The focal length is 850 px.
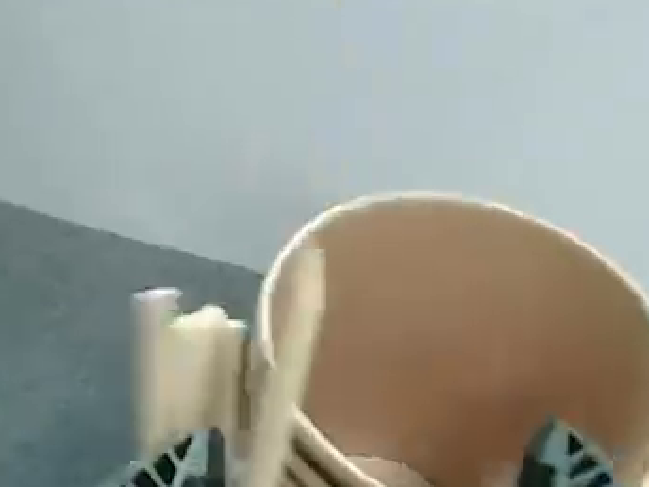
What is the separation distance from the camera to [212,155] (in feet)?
1.492

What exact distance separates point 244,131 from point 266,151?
0.052ft

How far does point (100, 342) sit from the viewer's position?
1.339 ft

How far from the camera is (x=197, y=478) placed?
0.115 meters

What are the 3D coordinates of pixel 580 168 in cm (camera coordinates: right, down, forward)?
(11.6, -3.4, 39.1)

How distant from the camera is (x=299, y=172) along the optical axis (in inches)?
17.38

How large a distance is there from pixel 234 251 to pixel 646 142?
0.219 meters

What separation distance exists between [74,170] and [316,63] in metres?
0.168

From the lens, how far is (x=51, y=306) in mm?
428

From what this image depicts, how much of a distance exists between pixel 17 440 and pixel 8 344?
65 mm

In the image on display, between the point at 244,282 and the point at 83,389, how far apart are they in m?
0.112

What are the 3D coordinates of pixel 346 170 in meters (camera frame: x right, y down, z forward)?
(0.011, -0.037, 0.432)

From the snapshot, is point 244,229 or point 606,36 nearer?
point 606,36

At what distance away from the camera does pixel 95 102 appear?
46.6 centimetres

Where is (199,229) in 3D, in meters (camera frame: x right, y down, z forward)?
(-0.071, -0.008, 0.477)

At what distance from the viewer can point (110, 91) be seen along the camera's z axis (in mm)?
459

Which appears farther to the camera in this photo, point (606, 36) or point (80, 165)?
point (80, 165)

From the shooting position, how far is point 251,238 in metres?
0.468

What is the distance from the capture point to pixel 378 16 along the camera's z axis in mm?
390

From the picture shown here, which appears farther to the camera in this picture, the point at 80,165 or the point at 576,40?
the point at 80,165

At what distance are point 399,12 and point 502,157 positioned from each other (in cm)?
8.2
